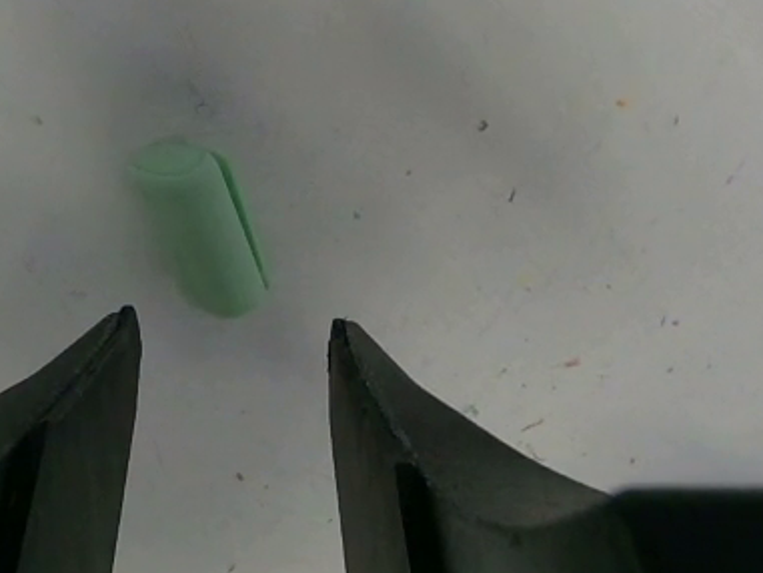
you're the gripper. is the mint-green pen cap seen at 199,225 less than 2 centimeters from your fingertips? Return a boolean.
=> false
